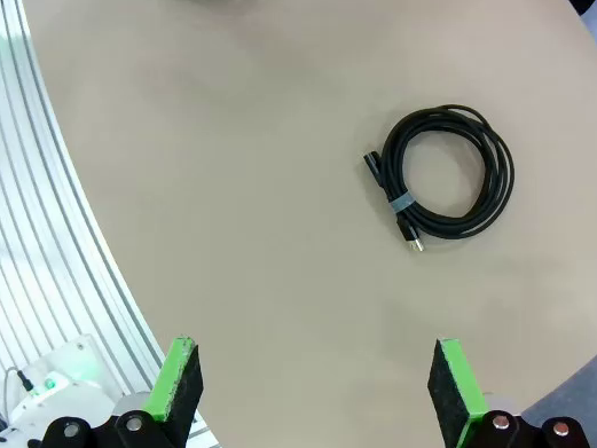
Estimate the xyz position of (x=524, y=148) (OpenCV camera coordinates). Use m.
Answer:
(0.228, -0.079, 0.376)

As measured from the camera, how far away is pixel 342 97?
38.1 centimetres

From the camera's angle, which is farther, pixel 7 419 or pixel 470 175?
pixel 7 419

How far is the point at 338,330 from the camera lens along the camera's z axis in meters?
0.371

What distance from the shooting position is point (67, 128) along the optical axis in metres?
0.385

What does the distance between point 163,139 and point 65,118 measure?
12.0cm

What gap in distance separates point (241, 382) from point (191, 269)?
0.115m

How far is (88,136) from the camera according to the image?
38.4 cm

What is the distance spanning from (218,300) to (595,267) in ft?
1.298

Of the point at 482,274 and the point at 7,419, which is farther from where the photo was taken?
the point at 7,419

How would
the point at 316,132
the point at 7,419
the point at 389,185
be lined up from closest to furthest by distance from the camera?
the point at 389,185 → the point at 316,132 → the point at 7,419

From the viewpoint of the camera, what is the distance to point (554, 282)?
1.214 feet

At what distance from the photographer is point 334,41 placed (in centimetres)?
38.4

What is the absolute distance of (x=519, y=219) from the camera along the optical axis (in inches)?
14.70

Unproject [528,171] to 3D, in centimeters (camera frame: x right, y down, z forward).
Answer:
(23.2, -5.5, 37.5)

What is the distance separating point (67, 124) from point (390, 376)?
1.359 ft

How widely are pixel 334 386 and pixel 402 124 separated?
0.249 metres

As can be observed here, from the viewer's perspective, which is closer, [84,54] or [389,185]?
[389,185]

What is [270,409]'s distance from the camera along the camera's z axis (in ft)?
1.208

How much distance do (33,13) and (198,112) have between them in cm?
27.9

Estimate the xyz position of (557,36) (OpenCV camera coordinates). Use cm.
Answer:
(29.7, -22.1, 38.2)

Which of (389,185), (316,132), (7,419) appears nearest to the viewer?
(389,185)

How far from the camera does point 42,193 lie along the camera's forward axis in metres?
0.530
